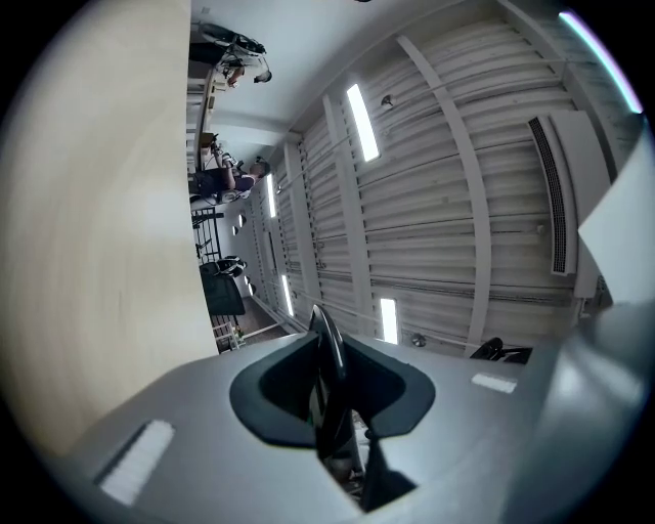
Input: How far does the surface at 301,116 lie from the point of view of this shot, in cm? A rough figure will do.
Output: roughly 272 centimetres
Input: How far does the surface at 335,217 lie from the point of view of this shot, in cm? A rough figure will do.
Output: roughly 308 centimetres
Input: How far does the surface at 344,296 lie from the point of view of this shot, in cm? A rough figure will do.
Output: roughly 330 centimetres
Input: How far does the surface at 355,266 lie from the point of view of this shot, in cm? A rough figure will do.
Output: roughly 261 centimetres
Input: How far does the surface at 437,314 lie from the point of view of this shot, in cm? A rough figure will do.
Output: roughly 182 centimetres
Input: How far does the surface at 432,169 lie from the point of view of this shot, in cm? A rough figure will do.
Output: roughly 156 centimetres
